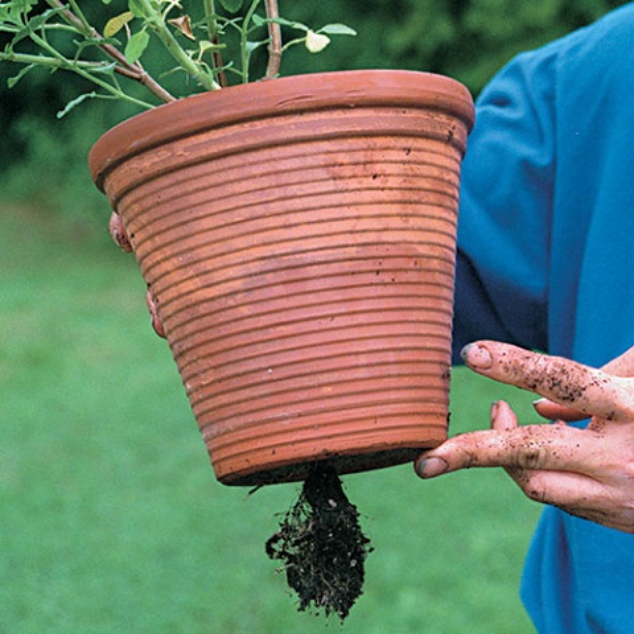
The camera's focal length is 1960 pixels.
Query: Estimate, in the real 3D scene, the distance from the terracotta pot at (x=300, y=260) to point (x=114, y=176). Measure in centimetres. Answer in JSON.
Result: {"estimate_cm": 12.1}
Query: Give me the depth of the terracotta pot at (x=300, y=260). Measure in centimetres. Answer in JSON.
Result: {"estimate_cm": 98.4}
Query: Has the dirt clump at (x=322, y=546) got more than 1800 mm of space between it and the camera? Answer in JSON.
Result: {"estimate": false}
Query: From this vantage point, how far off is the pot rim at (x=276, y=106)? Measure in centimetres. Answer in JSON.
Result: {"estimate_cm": 97.8}
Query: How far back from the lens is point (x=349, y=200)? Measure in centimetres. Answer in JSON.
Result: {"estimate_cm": 98.7}
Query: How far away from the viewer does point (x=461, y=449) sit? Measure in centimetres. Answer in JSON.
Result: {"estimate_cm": 100.4}
